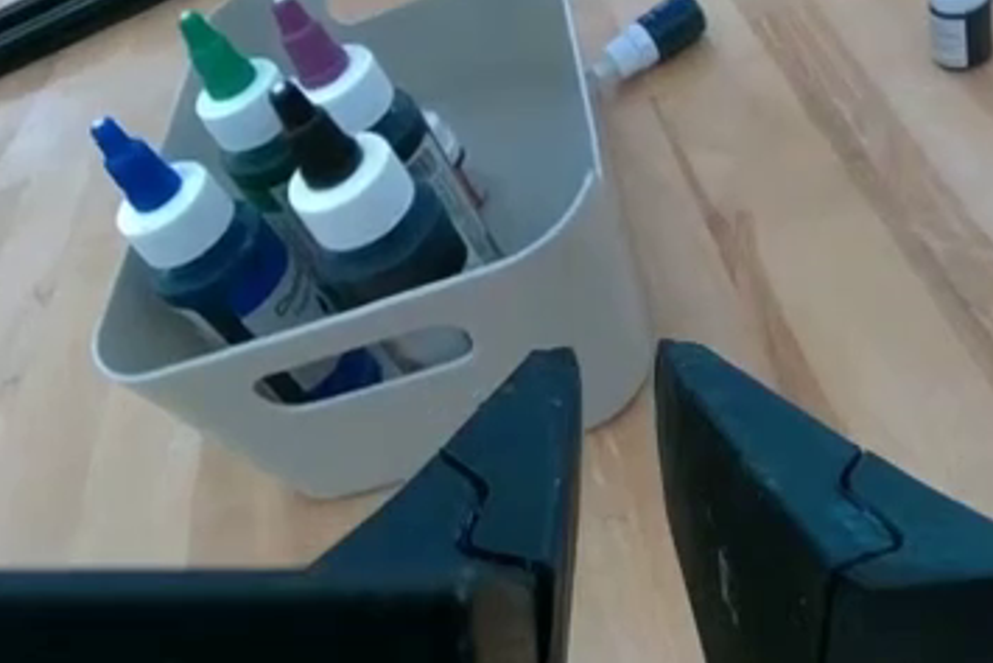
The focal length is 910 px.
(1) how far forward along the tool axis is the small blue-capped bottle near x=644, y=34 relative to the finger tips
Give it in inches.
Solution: 10.1
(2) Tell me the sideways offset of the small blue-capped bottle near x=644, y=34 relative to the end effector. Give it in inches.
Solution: 1.4 right
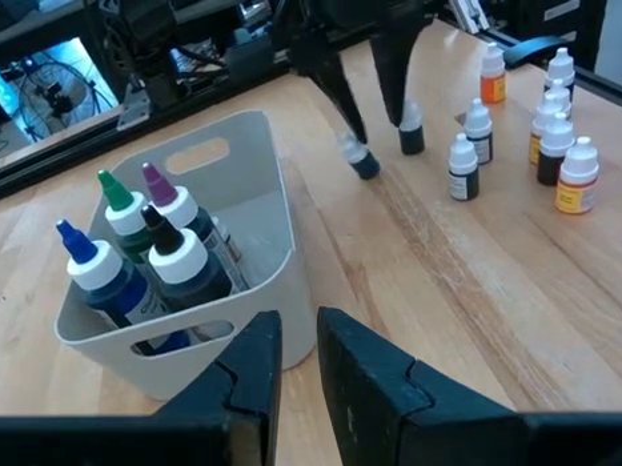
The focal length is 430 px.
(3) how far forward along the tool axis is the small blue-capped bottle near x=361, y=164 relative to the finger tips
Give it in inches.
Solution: 9.9
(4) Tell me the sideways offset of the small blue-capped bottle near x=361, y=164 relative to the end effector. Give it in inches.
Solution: 2.9 right
